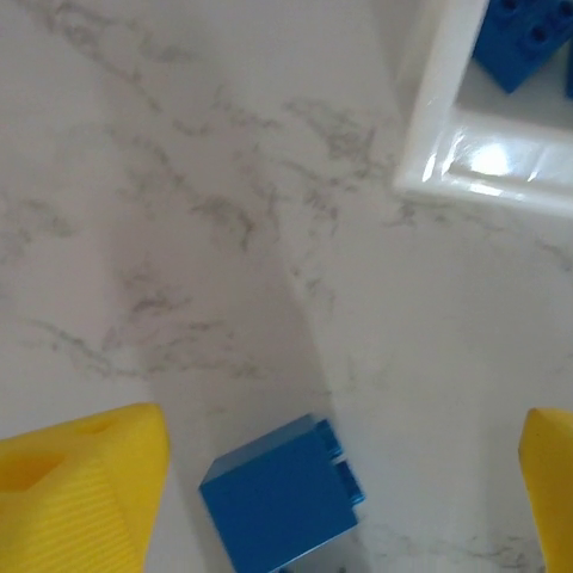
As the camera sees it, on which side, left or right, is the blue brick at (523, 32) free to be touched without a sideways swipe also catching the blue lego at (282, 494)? Right.
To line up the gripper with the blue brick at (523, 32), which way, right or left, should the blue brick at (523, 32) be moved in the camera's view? Left.
